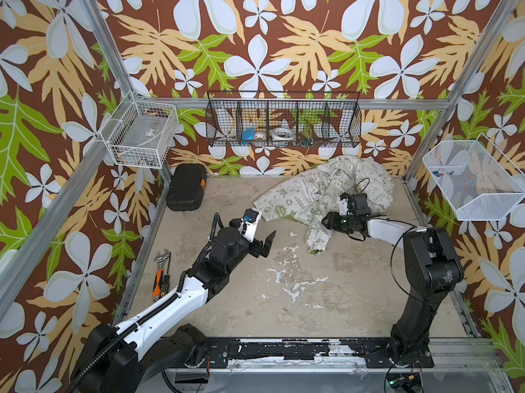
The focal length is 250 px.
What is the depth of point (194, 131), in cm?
106.9
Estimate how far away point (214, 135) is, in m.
0.995
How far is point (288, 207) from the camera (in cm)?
107.4
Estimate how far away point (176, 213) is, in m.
1.097
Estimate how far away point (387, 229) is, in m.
0.653
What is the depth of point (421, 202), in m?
1.173
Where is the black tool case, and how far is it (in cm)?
(187, 184), 114.4 cm
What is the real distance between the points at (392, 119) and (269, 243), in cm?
74.5
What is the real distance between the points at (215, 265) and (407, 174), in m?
1.065
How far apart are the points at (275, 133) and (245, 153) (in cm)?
23.8
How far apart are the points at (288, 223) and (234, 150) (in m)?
0.421
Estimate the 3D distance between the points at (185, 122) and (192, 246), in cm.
50.7
